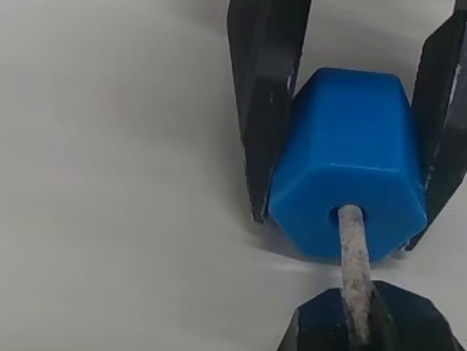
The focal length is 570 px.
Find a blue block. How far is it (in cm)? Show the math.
Pixel: (345, 166)
Opposite edges: (277, 162), (418, 166)
Size in the image = √((418 - 277)² + (166 - 162)²) = 141 px
Real size ≈ 2.7 cm
Distance from the camera = focal length · real size / size in the image = 570 · 2.7 / 141 = 10.9 cm
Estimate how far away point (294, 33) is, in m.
0.105
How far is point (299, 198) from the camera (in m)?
0.105
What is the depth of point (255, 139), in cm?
10.9
